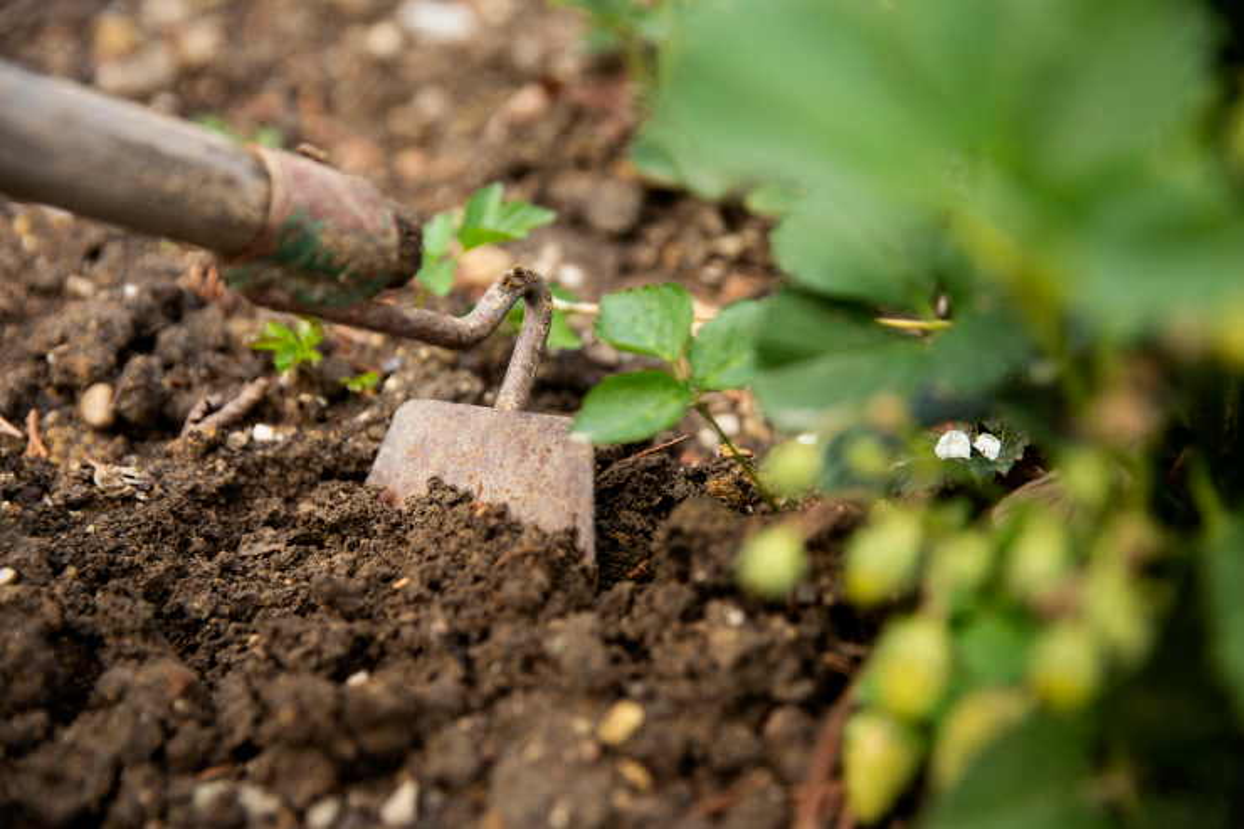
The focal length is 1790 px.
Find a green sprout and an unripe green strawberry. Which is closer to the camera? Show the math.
Green sprout: pixel (681, 372), depth ≈ 94.9 cm
Unripe green strawberry: pixel (1117, 609), depth ≈ 68.2 cm
Compare the depths: 68.2 < 94.9
Answer: unripe green strawberry
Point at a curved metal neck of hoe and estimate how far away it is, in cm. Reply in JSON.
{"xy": [454, 325], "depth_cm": 96.7}
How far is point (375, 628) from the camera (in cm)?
91.6
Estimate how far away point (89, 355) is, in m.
1.129
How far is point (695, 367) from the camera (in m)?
0.916
